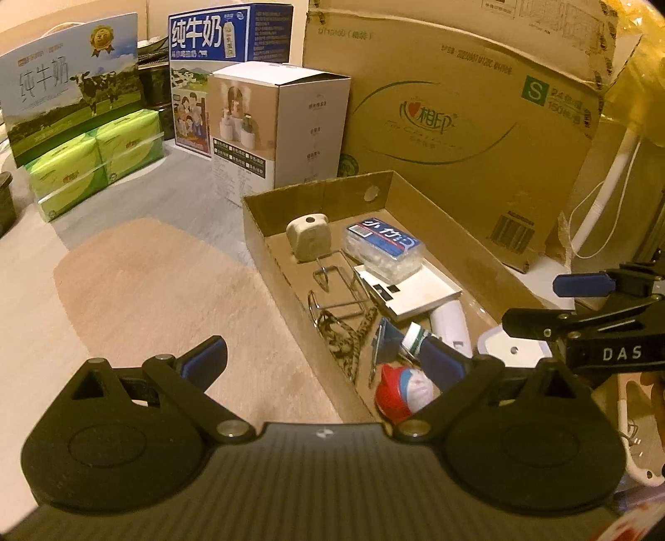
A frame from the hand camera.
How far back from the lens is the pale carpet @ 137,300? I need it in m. 0.282 m
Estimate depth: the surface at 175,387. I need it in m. 0.073 m
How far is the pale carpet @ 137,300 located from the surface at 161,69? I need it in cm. 46.9 cm
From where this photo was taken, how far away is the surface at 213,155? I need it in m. 0.395 m
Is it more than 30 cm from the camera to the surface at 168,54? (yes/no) yes
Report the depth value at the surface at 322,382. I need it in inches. 9.4 in
